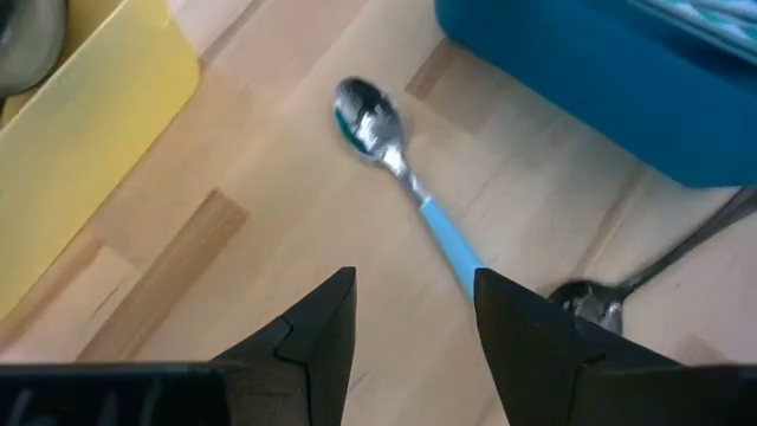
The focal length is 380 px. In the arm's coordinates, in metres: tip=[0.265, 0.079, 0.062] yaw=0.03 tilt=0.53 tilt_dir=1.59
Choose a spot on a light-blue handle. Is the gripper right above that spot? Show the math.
Light-blue handle: at (458, 252)
Going straight down, the gripper lands at: (403, 285)
Offset right in the image ≈ 0.024 m
Offset up in the image ≈ 0.014 m
Image right, in the arm's axes = (cos(yaw), sin(yaw)) = (cos(0.03), sin(0.03)) = (1.000, 0.030)
Image up, in the arm's axes = (-sin(yaw), cos(yaw)) = (-0.030, 1.000)
Move = offset right × image right + offset up × image up = 0.024 × (1.000, 0.030) + 0.014 × (-0.030, 1.000) = (0.024, 0.015) m
Target = tip + move = (0.265, 0.079) + (0.024, 0.015) = (0.289, 0.094) m
Distance to move = √(0.024² + 0.015²) = 0.028 m
Lined up (within 0.02 m)? 0.028 ≥ 0.02, so no
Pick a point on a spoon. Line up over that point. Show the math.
Spoon: at (369, 122)
Going straight down, the gripper lands at: (403, 285)
Offset right in the image ≈ -0.017 m
Offset up in the image ≈ 0.076 m
Image right, in the arm's axes = (cos(yaw), sin(yaw)) = (cos(0.03), sin(0.03)) = (1.000, 0.030)
Image up, in the arm's axes = (-sin(yaw), cos(yaw)) = (-0.030, 1.000)
Move = offset right × image right + offset up × image up = -0.017 × (1.000, 0.030) + 0.076 × (-0.030, 1.000) = (-0.019, 0.075) m
Target = tip + move = (0.265, 0.079) + (-0.019, 0.075) = (0.246, 0.154) m
Distance to move = √((-0.019)² + 0.075²) = 0.077 m
Lined up to begin with (within 0.02 m)? 0.077 ≥ 0.02, so no
